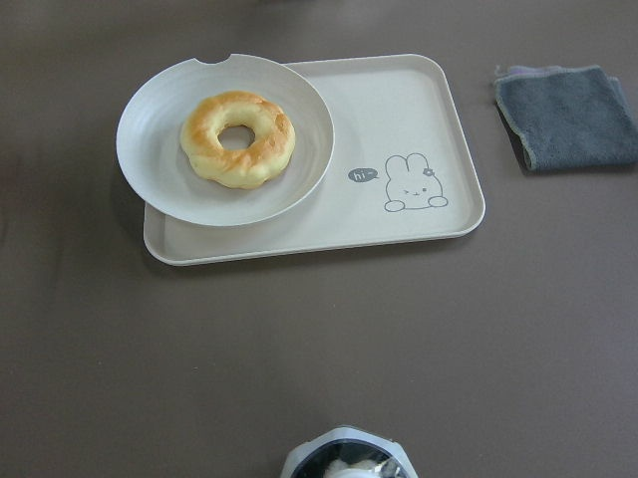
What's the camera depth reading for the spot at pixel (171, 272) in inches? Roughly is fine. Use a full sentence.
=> In this image, the depth of the spot at pixel (171, 272) is roughly 17 in.
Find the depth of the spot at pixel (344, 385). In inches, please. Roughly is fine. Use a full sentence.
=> The camera sees the spot at pixel (344, 385) at a depth of 15 in.
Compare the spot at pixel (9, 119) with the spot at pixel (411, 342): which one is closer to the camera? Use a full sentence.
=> Between the spot at pixel (9, 119) and the spot at pixel (411, 342), the one more in the foreground is the spot at pixel (411, 342).
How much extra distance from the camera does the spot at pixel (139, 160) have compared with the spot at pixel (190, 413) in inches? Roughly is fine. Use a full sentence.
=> The distance from the camera to the spot at pixel (139, 160) exceeds that to the spot at pixel (190, 413) by 3 in.
